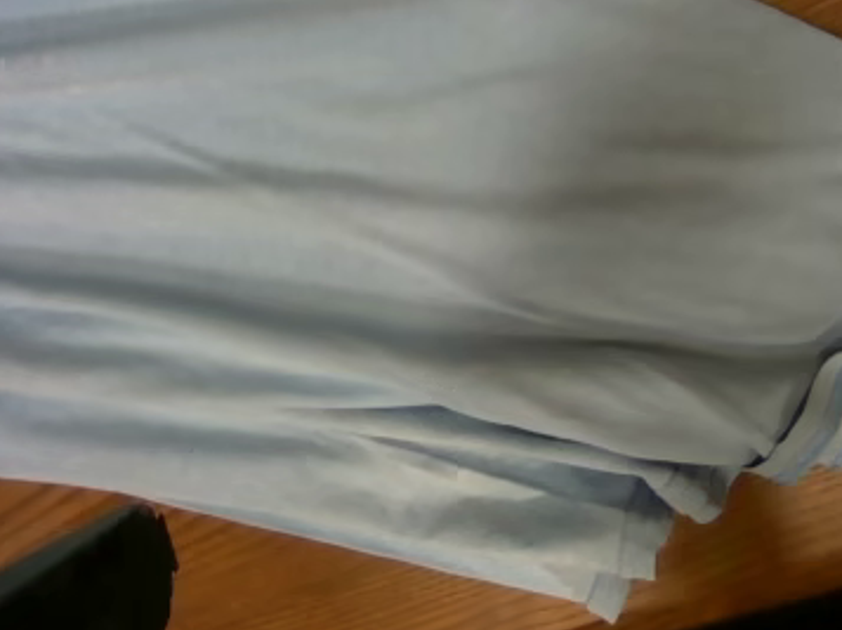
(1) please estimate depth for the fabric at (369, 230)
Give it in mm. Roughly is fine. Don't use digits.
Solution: three hundred seven millimetres
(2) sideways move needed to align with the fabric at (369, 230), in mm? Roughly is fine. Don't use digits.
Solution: left: sixty-four millimetres
